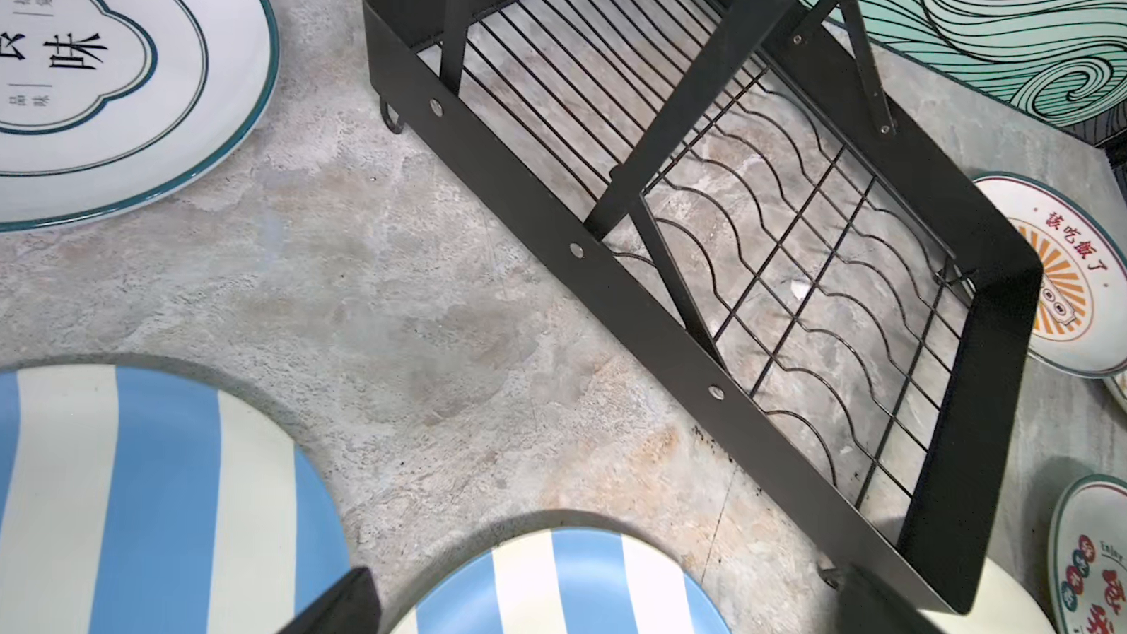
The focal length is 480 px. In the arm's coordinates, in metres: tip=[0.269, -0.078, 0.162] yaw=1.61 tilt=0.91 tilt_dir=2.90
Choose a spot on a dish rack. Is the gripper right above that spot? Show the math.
Dish rack: pixel (699, 161)
Spot straight below the gripper: (495, 553)
Gap right in the image ≈ 0.128 m
Gap up in the image ≈ 0.243 m
Image right, in the arm's axes = (cos(yaw), sin(yaw)) = (cos(1.61), sin(1.61)) = (-0.039, 0.999)
Image up, in the arm's axes = (-sin(yaw), cos(yaw)) = (-0.999, -0.039)
Move = gap right × image right + gap up × image up = 0.128 × (-0.039, 0.999) + 0.243 × (-0.999, -0.039) = (-0.248, 0.118) m
New position = tip + move = (0.269, -0.078) + (-0.248, 0.118) = (0.021, 0.040) m
Distance to move = √((-0.248)² + 0.118²) = 0.275 m
Lined up (within 0.02 m)? 0.275 ≥ 0.02, so no
